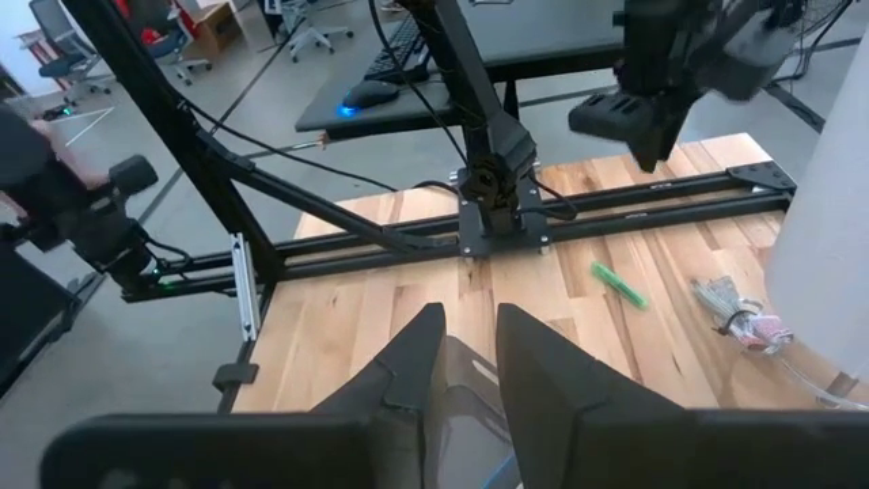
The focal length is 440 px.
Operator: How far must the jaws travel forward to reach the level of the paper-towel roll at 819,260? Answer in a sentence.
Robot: The axial distance from the jaws to the paper-towel roll at 819,260 is 13.8 cm.
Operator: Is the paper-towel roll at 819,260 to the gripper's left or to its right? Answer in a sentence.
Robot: The lateral correction needed for the paper-towel roll at 819,260 is to the right.
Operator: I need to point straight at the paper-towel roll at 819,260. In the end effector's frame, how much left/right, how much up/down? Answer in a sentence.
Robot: In gripper coordinates, pointing the fingers straight at the paper-towel roll at 819,260 calls for a shift of 21.6 cm to the right and 3.9 cm down.
